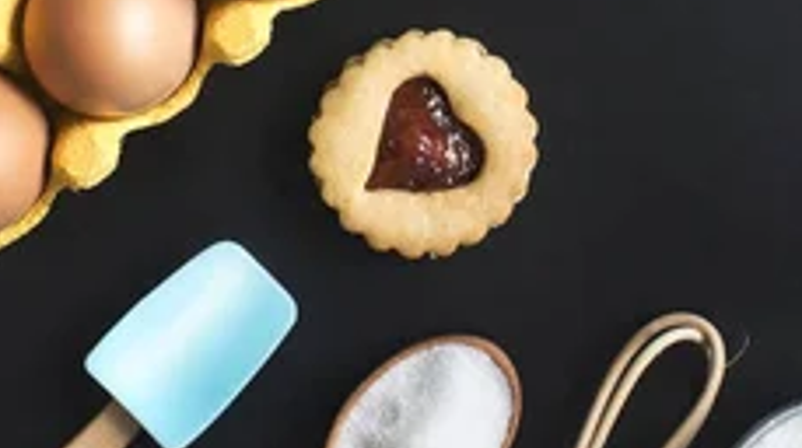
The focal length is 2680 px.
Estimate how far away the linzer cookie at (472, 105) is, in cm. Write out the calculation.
Edges: (306, 137), (539, 135)
Actual span ≈ 6.4 cm
Span in pixels = √((539 - 306)² + (137 - 135)²) = 233 px
Depth = focal length × actual span / span in pixels = 2680 × 6.4 / 233 = 73.6 cm
